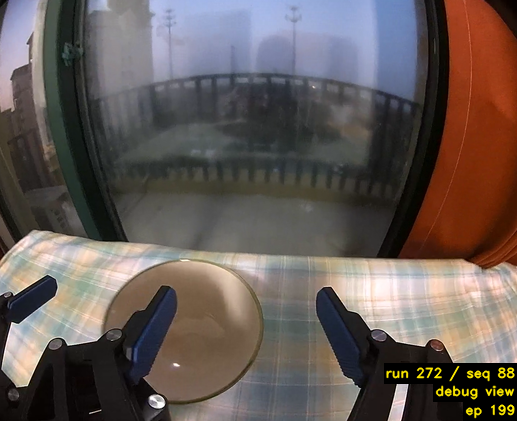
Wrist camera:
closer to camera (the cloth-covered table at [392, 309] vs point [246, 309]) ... Point [246, 309]
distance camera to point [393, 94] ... 31.5 cm
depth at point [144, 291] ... 16.9 cm
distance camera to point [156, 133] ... 40.3 cm
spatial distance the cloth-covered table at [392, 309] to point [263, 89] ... 38.7 cm
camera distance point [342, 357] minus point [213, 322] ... -10.9 cm
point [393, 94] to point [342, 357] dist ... 43.1 cm
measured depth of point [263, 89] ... 34.8 cm
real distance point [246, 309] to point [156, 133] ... 39.7 cm
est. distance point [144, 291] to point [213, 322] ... 6.8 cm
